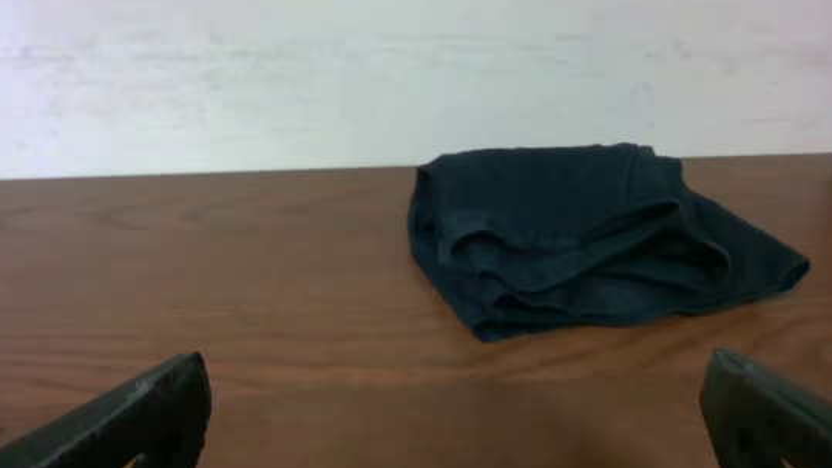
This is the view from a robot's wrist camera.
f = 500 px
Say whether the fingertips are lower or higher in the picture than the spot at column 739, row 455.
higher
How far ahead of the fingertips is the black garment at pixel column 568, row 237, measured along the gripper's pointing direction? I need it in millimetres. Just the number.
291
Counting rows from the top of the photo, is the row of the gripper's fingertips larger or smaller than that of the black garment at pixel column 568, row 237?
larger
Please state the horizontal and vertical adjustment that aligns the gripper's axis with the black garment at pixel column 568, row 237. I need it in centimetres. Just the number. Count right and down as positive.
(9.3, 11.9)
